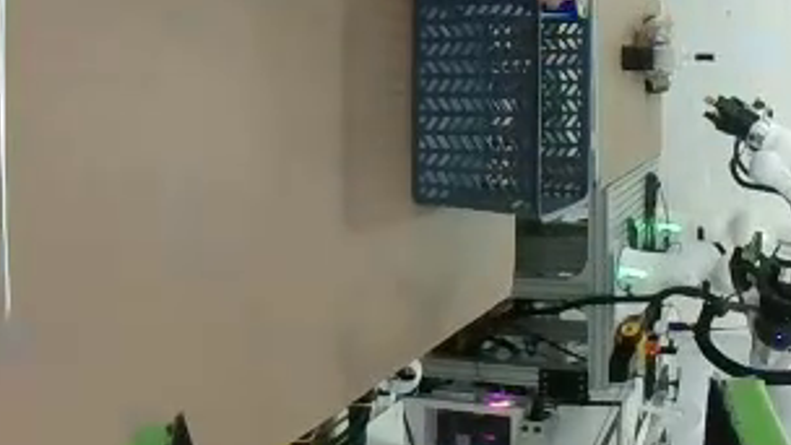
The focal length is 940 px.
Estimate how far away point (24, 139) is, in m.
0.431
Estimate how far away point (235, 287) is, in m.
0.614
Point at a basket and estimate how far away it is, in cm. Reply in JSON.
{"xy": [500, 89], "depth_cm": 83.2}
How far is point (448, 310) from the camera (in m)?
0.986
